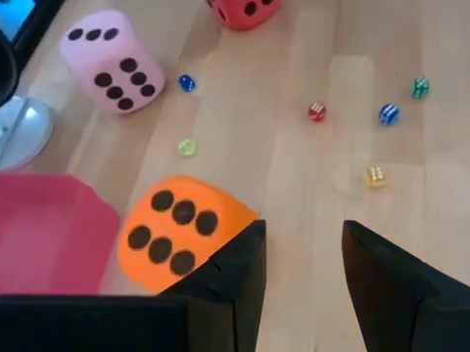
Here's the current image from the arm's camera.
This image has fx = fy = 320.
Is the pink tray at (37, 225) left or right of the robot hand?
left
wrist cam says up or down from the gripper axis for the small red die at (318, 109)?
up
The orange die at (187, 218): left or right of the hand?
left
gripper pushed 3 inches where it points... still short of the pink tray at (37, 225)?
Yes.
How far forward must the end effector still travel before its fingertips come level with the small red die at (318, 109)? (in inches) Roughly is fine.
9
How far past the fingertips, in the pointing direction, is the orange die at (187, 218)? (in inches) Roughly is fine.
4
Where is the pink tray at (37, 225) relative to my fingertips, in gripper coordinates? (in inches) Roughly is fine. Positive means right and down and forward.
-10, 4, 8
